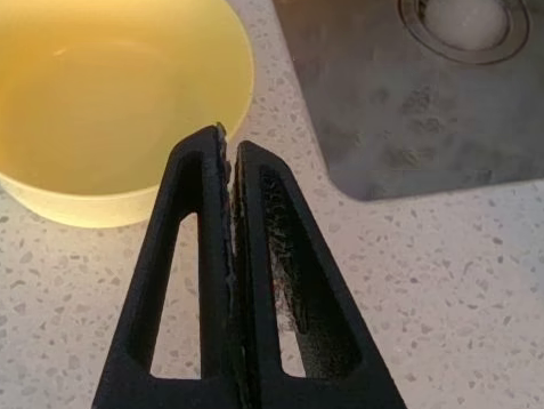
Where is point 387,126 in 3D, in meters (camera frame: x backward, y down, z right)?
(-0.590, -0.060, 0.085)

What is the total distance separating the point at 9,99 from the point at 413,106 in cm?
36.8

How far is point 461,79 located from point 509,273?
34.2cm

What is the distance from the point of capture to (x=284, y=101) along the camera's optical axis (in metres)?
0.333

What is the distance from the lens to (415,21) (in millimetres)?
649

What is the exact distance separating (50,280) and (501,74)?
0.464 metres

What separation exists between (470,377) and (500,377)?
0.44 inches

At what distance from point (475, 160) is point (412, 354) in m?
0.329

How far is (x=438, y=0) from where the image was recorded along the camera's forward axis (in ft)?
2.178

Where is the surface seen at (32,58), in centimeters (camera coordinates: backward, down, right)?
(-32.1, -6.6, -10.8)

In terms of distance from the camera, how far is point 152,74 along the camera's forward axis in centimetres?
32.5

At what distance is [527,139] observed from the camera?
0.606 metres

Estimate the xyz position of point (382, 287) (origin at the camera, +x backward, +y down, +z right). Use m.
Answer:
(-0.301, 0.032, 0.041)

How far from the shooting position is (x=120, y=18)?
0.327 meters

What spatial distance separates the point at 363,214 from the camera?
1.033 ft

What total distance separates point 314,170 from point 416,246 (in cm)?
5.1

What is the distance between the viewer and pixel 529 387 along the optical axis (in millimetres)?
291

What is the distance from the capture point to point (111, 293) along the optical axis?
28.0 cm
